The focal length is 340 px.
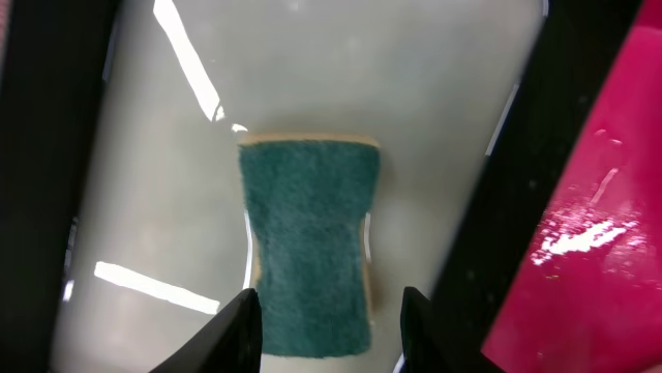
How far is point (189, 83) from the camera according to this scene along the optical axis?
0.475 ft

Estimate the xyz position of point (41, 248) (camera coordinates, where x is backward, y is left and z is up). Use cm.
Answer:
(-13.9, 12.1, -2.5)

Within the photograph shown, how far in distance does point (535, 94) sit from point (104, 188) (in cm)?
19.1

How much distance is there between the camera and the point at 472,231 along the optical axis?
0.492 feet

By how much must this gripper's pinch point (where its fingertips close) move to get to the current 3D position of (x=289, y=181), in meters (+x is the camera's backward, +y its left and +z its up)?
(-0.029, 0.015, 0.036)

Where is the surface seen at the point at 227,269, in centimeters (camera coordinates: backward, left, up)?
(-16.2, 5.1, -4.0)

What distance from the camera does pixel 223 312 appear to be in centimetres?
7.7

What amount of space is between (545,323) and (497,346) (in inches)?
1.09

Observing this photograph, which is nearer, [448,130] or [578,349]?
[448,130]

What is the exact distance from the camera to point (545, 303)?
0.563 ft

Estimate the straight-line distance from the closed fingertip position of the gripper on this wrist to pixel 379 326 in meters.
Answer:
0.087

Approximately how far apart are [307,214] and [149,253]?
0.087 m

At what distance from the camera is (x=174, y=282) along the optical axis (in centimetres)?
16.2

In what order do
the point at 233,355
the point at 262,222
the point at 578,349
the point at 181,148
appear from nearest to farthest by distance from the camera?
the point at 233,355, the point at 262,222, the point at 181,148, the point at 578,349

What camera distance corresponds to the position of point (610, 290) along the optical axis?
17.1 cm

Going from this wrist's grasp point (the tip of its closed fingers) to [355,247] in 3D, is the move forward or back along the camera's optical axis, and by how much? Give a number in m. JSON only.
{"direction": "forward", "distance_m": 0.039}

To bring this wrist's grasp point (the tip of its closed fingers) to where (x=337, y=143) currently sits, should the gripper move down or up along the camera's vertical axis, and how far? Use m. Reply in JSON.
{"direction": "up", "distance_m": 0.050}

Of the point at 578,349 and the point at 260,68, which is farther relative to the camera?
the point at 578,349

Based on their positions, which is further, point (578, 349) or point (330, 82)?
point (578, 349)

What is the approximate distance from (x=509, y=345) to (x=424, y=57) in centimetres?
15.3

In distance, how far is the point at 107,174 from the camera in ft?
0.496

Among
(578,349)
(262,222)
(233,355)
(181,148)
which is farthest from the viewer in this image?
(578,349)

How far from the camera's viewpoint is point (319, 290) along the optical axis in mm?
134

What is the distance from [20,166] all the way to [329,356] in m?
0.136

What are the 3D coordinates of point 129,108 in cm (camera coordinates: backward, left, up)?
(-14.6, 8.8, 3.5)

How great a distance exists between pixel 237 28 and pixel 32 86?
75 millimetres

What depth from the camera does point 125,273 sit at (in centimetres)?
16.1
